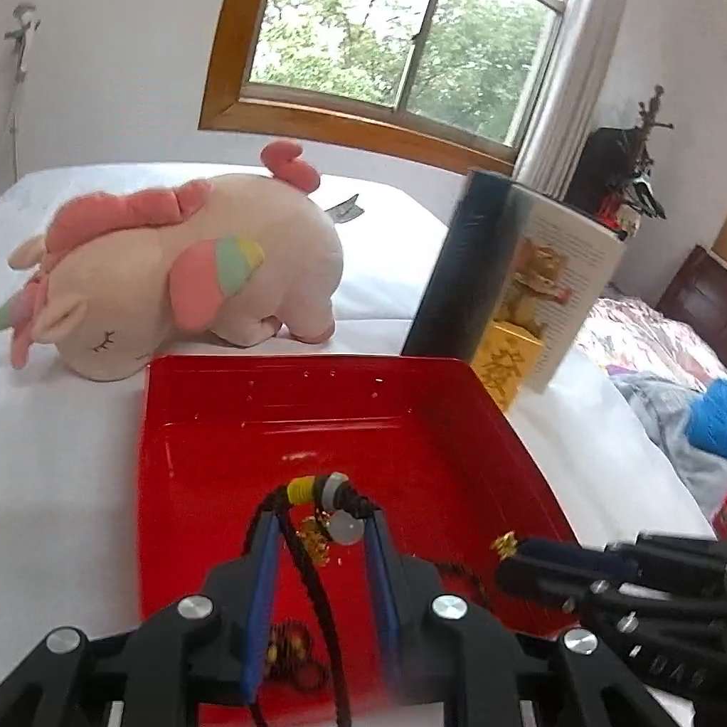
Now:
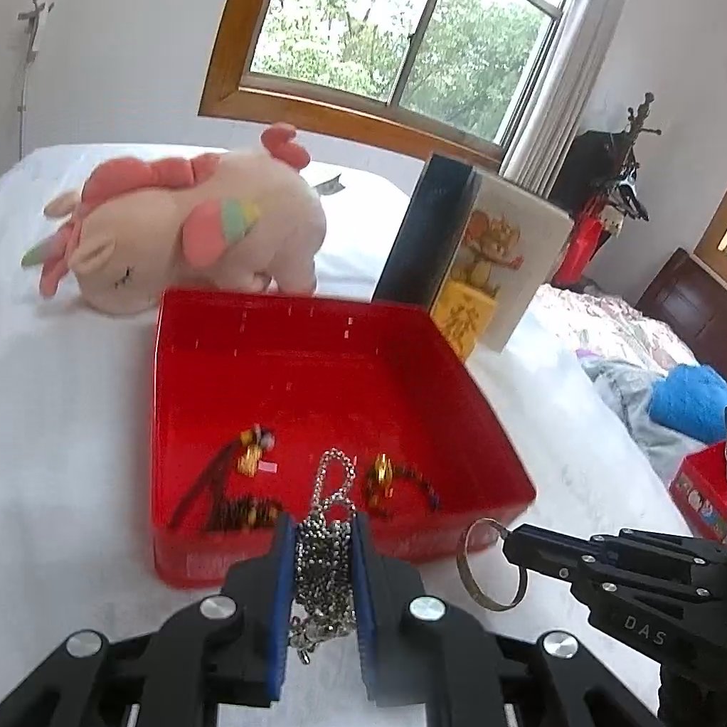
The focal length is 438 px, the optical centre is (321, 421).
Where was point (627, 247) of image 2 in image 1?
[644, 246]
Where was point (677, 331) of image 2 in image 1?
[699, 332]
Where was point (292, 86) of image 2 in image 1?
[294, 95]
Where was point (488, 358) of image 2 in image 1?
[531, 402]
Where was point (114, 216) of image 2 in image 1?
[83, 271]
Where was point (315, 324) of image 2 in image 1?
[336, 385]
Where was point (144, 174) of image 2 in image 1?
[118, 213]
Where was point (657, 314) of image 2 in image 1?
[678, 314]
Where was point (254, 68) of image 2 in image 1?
[254, 78]
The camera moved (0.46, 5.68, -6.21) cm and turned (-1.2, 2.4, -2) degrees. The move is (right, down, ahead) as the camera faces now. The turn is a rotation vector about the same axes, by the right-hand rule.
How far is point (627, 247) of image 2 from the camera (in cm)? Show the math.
In image 1: (644, 246)
Lens distortion: too large to triangulate
Depth by eye ≈ 215.2 cm
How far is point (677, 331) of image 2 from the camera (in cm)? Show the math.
In image 1: (699, 332)
Lens distortion: too large to triangulate
Depth by eye ≈ 197.4 cm
